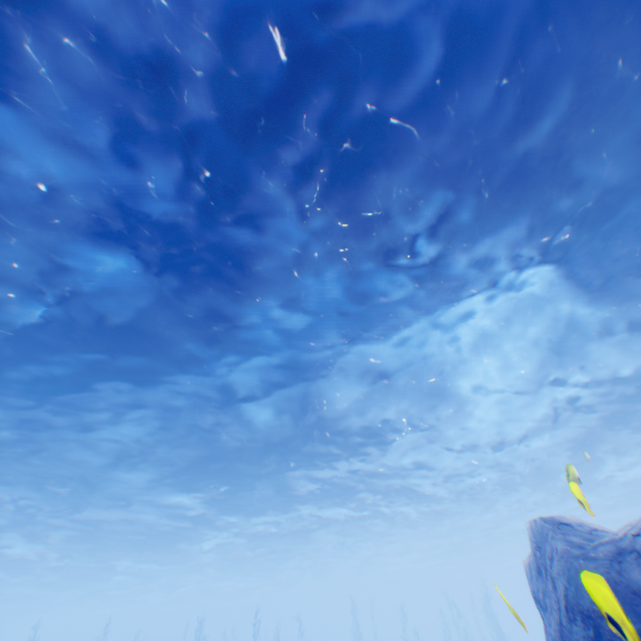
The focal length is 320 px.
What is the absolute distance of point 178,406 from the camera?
1290 cm

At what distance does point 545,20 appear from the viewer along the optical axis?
5531 millimetres

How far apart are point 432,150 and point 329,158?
2.23m

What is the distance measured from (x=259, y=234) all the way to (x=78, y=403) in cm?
1014

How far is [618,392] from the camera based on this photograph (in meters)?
16.0

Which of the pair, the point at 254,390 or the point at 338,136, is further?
the point at 254,390

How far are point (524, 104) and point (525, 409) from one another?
14666 millimetres

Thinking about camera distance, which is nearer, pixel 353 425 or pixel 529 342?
pixel 529 342

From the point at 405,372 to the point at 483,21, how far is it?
10.3 m

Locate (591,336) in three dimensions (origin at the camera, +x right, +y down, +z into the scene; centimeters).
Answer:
(1041, 60, 1232)

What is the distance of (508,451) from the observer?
66.7ft

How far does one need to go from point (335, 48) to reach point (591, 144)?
6.04 meters

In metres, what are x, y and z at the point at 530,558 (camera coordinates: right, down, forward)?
(4.91, 5.56, 7.50)

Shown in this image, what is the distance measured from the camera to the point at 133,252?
7.88 metres

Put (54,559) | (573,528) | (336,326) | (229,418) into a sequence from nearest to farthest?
1. (573,528)
2. (336,326)
3. (229,418)
4. (54,559)

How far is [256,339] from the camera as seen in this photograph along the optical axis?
34.6ft

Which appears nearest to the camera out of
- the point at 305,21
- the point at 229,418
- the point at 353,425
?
the point at 305,21

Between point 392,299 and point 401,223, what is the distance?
2584 mm

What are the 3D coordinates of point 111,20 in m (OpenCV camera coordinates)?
(-3.26, -4.68, 5.00)

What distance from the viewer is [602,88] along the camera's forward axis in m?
6.36

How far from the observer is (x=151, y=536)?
26031 mm

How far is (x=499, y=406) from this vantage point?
15750 millimetres

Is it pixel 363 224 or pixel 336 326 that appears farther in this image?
pixel 336 326
